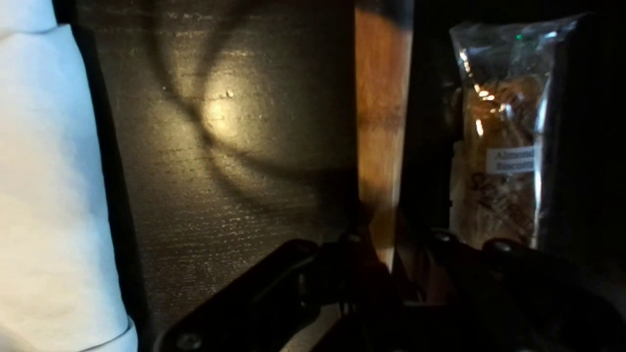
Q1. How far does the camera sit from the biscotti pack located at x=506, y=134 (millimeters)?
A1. 140

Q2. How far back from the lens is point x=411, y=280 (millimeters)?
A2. 138

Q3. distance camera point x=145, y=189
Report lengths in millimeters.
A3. 175

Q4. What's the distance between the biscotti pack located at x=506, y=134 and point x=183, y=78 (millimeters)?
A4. 136

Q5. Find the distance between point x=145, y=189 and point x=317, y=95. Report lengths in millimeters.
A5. 95

